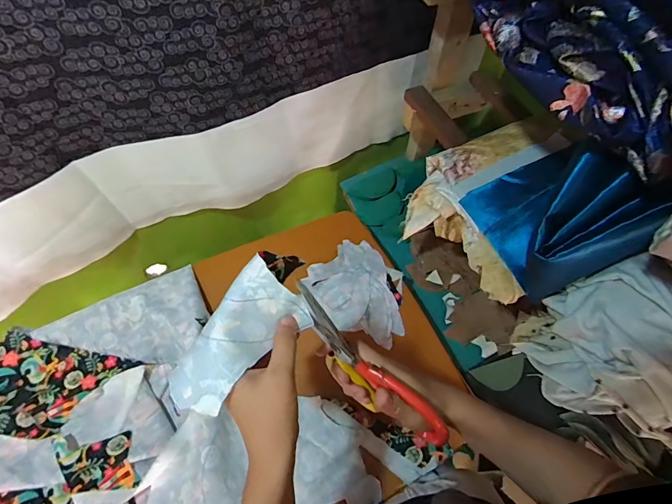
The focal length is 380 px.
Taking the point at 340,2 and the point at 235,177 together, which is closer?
the point at 340,2

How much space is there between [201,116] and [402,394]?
1.826 feet

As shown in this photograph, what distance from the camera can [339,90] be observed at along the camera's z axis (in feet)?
2.576

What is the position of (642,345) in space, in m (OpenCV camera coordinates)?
(0.346, 0.105, 0.423)

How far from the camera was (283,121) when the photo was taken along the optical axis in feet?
2.442

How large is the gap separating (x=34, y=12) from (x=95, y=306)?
438 millimetres

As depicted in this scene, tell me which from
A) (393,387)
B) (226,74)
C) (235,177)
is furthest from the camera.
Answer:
(235,177)

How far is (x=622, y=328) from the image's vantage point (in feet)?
1.432

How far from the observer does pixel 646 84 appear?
337 millimetres

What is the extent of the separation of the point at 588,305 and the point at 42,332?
826mm

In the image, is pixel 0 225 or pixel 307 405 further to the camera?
pixel 0 225

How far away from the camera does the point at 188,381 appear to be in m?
0.297

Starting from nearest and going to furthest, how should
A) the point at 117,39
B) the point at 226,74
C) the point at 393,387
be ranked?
1. the point at 393,387
2. the point at 117,39
3. the point at 226,74

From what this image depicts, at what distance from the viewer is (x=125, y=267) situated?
3.109ft

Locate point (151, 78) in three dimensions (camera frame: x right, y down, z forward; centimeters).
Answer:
(-27.0, -25.6, 57.0)

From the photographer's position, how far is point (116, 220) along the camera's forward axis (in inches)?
30.91

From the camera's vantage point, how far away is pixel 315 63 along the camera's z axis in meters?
0.683

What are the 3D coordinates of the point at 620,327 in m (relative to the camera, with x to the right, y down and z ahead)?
(0.331, 0.087, 0.438)

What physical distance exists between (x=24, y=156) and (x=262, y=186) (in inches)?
16.59

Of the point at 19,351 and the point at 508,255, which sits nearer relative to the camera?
the point at 508,255

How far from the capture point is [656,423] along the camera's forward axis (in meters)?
0.420

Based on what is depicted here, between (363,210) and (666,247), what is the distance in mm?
618

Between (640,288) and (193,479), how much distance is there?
61.9 cm
